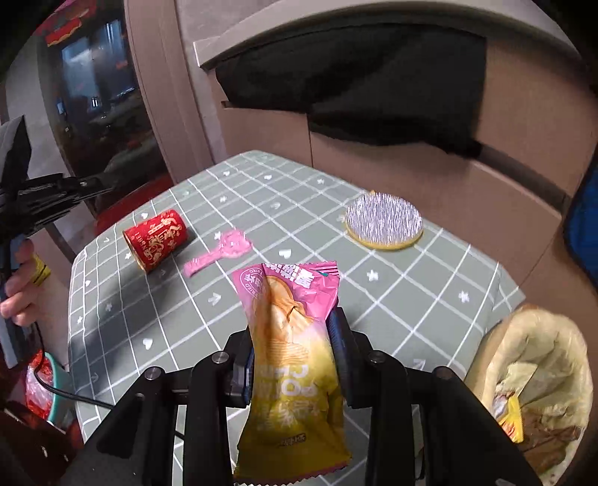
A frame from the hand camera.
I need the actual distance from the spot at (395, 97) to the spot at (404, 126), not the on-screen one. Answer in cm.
Roughly 4 centimeters in a straight line.
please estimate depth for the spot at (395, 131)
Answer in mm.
The depth is 251 millimeters.
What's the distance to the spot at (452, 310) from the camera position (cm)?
Close to 19 centimeters.
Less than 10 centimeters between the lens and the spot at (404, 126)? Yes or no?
no
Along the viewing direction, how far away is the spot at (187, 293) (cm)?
Depth: 25 centimeters.
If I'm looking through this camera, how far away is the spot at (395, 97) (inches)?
Looks like 8 inches.
